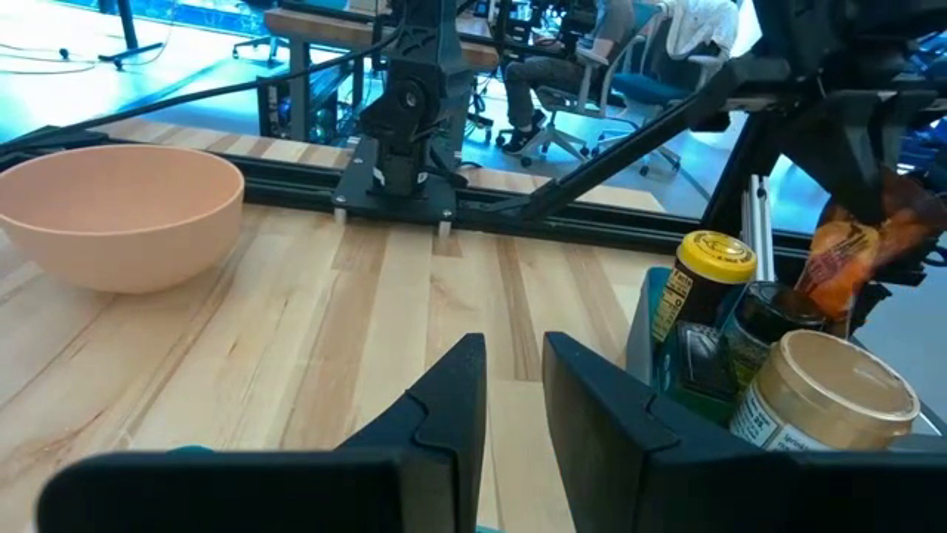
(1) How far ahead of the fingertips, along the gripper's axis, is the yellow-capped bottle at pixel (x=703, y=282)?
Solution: 198 mm
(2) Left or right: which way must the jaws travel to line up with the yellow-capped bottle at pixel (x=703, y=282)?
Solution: Right
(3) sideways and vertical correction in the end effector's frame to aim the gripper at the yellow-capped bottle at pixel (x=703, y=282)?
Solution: 139 mm to the right, then 59 mm down
